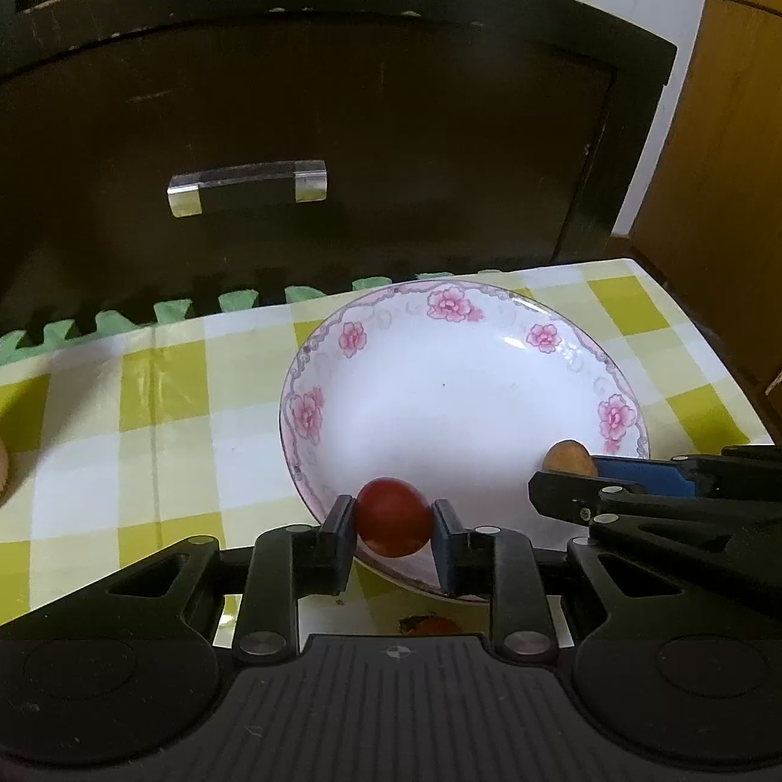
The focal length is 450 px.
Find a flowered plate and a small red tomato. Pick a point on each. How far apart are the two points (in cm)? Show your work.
Flowered plate: at (447, 387), depth ≈ 24.8 cm
Small red tomato: at (393, 520), depth ≈ 14.0 cm
Difference across the image ≈ 5.5 cm
Depth difference = 24.8 − 14.0 = 10.8 cm
Distance = √(difference across the image² + depth difference²) = √(5.5² + 10.8²) = 12.1 cm
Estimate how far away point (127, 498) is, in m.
0.19
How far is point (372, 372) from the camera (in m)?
0.24
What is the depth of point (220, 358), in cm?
25.1
